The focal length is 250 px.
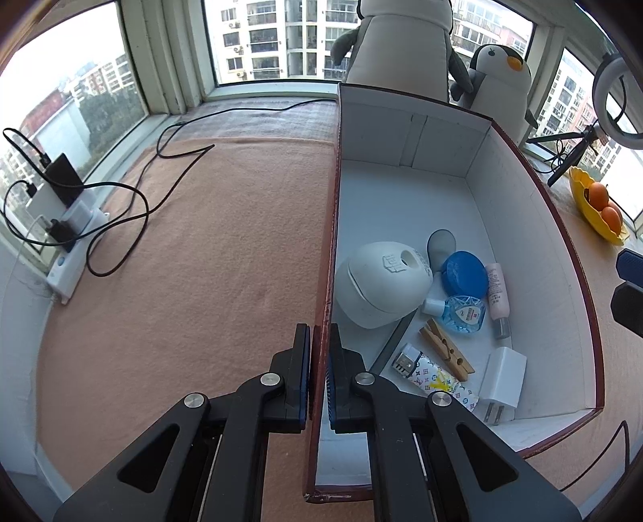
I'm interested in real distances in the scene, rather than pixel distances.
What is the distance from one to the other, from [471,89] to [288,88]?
33.7 centimetres

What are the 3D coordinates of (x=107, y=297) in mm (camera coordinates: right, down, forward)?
(-223, 32, 192)

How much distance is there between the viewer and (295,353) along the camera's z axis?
0.092 m

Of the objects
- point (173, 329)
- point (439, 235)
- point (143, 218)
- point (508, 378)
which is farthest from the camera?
point (143, 218)

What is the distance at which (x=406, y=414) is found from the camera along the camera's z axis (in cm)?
6.1

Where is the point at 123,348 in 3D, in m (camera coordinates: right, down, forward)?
(-0.180, 0.075, 0.169)

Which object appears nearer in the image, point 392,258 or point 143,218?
point 392,258

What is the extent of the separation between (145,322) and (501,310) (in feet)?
1.059

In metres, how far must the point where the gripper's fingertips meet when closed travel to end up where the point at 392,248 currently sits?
0.072

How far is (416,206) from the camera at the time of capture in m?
0.251

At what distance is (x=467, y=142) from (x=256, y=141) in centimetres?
28.5

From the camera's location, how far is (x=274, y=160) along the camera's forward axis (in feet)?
0.948

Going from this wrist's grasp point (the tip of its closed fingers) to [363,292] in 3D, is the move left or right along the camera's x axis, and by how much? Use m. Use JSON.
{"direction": "right", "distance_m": 0.028}

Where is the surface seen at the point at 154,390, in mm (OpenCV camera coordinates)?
(-134, 102, 154)

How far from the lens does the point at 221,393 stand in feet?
0.523

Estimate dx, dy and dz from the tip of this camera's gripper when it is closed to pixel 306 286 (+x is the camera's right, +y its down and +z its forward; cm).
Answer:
(-0.9, -1.9, 7.4)

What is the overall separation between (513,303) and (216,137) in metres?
0.446

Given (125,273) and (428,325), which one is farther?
(125,273)

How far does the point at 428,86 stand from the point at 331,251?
0.331 meters

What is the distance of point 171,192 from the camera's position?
0.264 meters

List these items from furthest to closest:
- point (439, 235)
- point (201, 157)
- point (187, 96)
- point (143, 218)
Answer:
point (187, 96), point (201, 157), point (143, 218), point (439, 235)

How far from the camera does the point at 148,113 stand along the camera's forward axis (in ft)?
1.162

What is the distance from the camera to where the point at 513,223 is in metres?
0.187

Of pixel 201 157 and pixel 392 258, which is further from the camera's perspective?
pixel 201 157

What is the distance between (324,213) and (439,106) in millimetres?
180

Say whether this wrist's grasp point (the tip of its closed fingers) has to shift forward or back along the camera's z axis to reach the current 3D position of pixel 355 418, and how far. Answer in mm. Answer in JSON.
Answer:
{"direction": "back", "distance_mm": 65}

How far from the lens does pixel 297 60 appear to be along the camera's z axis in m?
0.389
